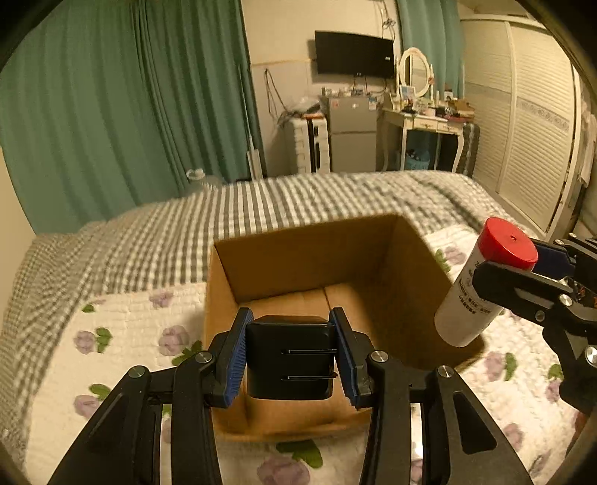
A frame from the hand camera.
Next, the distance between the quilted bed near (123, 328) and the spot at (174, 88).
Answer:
about 214.8 centimetres
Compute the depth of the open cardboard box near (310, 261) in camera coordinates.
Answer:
about 27.0 centimetres
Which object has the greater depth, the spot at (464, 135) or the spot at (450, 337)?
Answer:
the spot at (464, 135)
